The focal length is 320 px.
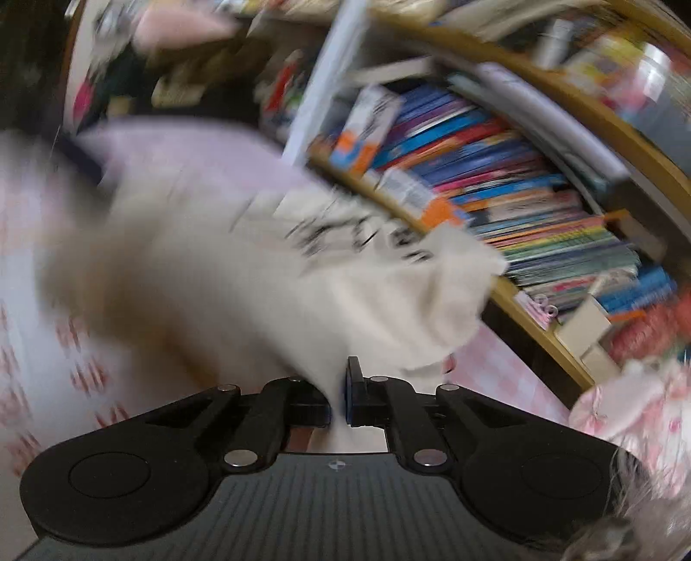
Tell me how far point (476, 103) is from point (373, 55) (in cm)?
23.7

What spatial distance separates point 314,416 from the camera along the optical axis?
3.53 inches

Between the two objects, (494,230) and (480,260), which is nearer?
(480,260)

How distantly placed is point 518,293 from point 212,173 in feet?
1.506

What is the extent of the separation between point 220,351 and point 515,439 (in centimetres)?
13.5

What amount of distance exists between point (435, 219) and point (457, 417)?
40.2 cm

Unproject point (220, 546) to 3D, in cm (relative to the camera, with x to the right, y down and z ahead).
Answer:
(-1.6, 3.7, 3.2)

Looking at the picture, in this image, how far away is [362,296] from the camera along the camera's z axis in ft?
0.583

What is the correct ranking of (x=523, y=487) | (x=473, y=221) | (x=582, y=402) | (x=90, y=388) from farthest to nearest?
1. (x=473, y=221)
2. (x=582, y=402)
3. (x=90, y=388)
4. (x=523, y=487)

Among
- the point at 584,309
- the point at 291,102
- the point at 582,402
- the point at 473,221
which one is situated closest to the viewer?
the point at 582,402

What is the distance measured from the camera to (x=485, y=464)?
0.050 meters

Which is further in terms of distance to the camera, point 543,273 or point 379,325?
point 543,273

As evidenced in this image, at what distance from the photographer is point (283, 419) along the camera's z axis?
73mm

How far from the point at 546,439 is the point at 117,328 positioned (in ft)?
0.645

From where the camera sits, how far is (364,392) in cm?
9.4

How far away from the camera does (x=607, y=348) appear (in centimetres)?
30.1

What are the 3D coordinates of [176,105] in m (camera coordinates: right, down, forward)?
(-0.312, -0.362, 0.512)

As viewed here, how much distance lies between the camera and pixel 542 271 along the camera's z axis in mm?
387

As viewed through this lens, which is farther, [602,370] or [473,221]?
[473,221]

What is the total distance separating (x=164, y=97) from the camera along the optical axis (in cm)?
50.3

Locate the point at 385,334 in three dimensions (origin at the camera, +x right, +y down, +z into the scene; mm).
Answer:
(28, 26, 170)

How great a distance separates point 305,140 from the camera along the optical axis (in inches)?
20.92

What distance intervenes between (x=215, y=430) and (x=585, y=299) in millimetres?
469
